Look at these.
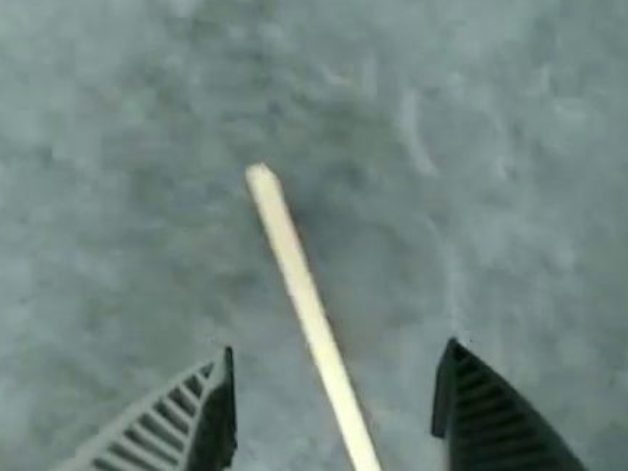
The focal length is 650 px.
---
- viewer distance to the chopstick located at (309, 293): 6.0 in
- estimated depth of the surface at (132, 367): 5.8 in
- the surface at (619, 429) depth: 6.7 in
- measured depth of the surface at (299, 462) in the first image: 6.1 in
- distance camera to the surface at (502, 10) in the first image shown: 6.2 in
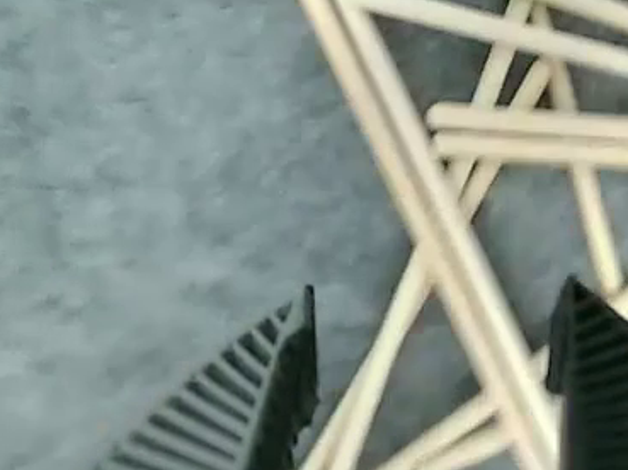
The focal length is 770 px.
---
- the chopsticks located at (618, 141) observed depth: 7.2 in
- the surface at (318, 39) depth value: 7.0 in
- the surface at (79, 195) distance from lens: 7.4 in
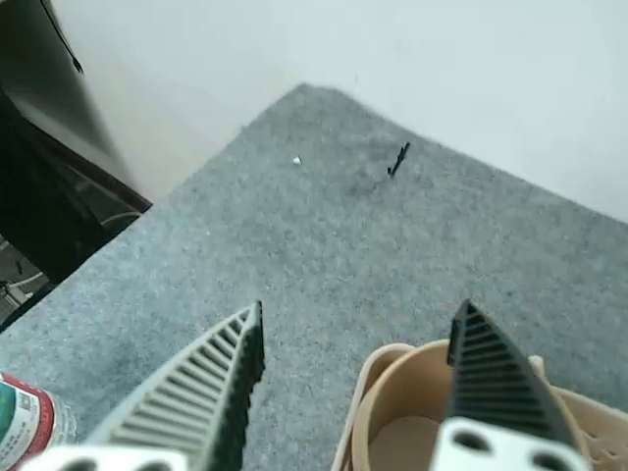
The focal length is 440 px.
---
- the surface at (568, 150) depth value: 15.7 in
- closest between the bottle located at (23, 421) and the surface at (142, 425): the surface at (142, 425)
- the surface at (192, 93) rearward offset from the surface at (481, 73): 11.8 in
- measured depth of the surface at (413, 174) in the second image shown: 7.3 in
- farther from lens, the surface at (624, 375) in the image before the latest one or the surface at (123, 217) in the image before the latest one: the surface at (123, 217) in the image before the latest one
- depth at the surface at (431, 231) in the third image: 15.2 in
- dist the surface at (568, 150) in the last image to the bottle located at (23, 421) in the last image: 18.4 in
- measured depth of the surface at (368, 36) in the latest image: 18.1 in
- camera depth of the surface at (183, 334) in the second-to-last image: 7.8 in
